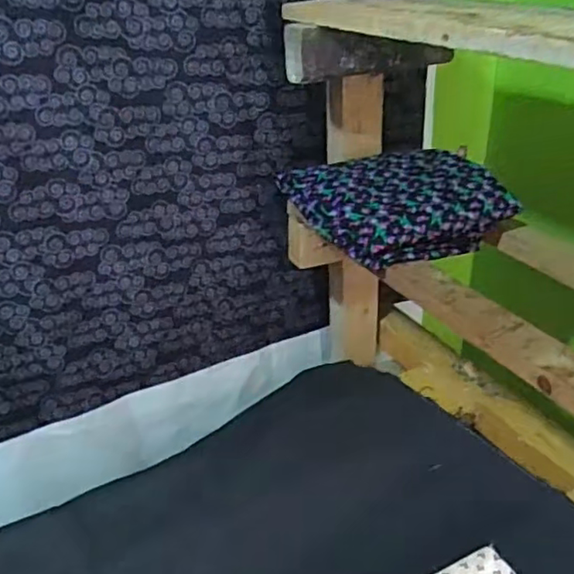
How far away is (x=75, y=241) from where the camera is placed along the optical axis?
688mm

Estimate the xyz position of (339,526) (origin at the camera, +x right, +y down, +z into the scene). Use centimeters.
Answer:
(5.3, 24.1, 61.1)

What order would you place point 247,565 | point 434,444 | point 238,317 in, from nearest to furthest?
1. point 247,565
2. point 434,444
3. point 238,317

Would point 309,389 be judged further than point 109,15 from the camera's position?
Yes

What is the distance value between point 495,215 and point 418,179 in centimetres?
8.9

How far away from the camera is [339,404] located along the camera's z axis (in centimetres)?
71.7

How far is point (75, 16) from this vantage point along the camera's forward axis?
23.52 inches

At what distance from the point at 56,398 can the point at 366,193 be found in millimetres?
451

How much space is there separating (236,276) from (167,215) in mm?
133

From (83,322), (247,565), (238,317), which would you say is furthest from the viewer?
(238,317)

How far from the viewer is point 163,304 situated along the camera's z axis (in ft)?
2.547

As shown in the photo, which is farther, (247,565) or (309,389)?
(309,389)

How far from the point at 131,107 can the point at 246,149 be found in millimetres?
148

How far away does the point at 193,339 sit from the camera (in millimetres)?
821

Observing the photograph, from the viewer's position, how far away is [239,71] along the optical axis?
69.9cm

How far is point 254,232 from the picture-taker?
80.0 cm

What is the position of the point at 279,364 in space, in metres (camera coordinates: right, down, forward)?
(-0.011, 0.116, 0.907)

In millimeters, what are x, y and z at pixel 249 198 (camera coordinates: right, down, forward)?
(-48, -113, 778)

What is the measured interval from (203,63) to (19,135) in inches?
8.30

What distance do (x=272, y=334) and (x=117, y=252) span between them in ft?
0.879

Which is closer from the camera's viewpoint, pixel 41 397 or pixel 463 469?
pixel 463 469

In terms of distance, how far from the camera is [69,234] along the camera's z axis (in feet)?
2.234

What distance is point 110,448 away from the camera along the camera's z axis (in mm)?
814
